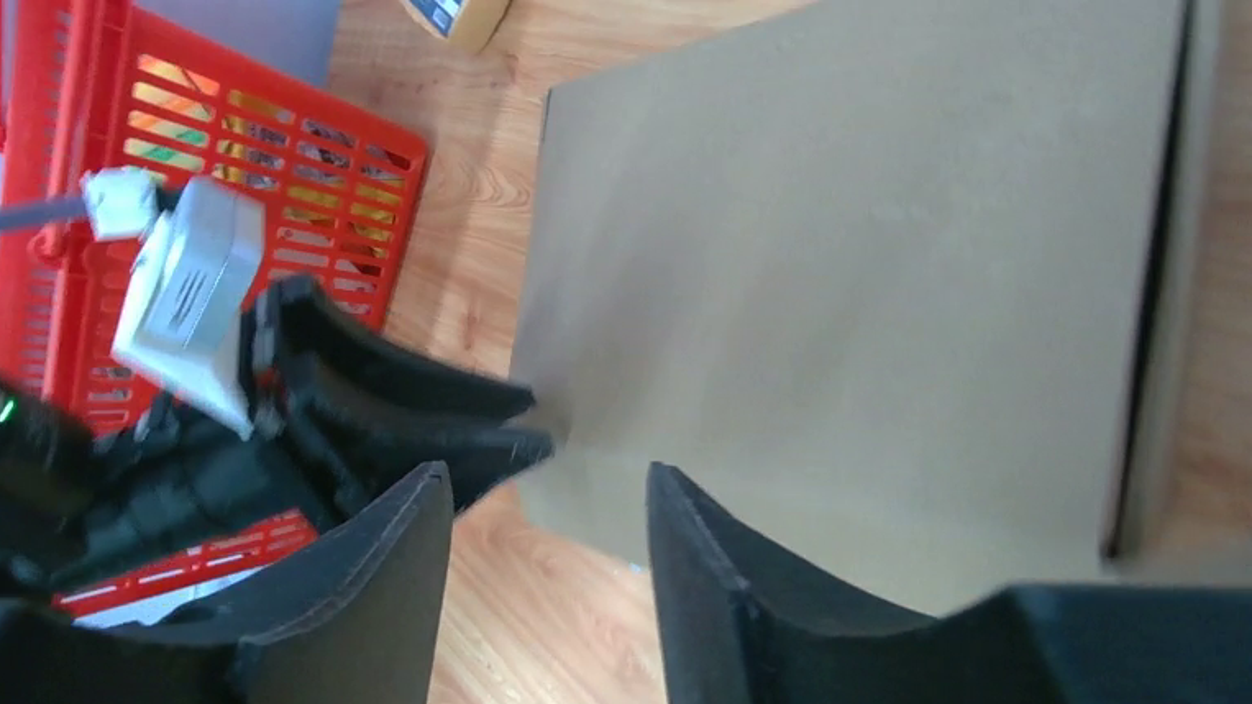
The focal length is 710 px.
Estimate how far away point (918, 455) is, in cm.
22.7
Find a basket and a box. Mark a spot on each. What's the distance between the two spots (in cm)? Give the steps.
Basket: pixel (238, 164), depth: about 44.1 cm
Box: pixel (845, 279), depth: about 24.6 cm
Offset across the image: about 31.7 cm
Depth offset = 44.1 - 24.6 = 19.5 cm
Total distance = sqrt(offset across the image^2 + depth offset^2) = sqrt(31.7^2 + 19.5^2) = 37.2 cm
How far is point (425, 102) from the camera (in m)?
0.549
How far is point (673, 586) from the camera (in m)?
0.109
